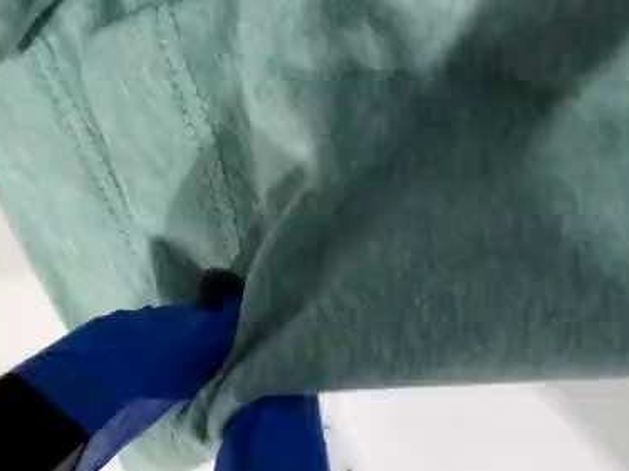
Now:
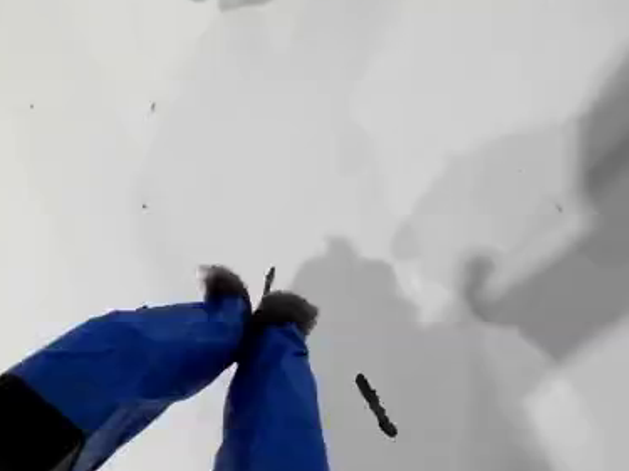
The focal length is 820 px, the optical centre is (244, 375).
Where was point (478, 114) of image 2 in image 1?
out of view
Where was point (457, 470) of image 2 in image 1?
out of view
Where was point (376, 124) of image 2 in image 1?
out of view
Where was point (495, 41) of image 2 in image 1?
out of view
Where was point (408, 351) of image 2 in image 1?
out of view
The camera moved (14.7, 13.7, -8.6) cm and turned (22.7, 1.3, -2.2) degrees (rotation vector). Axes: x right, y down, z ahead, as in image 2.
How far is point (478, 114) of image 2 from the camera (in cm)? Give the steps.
Match in image 1: out of view, so can't triangulate
Depth ≈ 16.9 cm
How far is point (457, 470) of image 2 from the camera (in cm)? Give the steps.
Match in image 1: out of view, so can't triangulate
Depth ≈ 18.1 cm
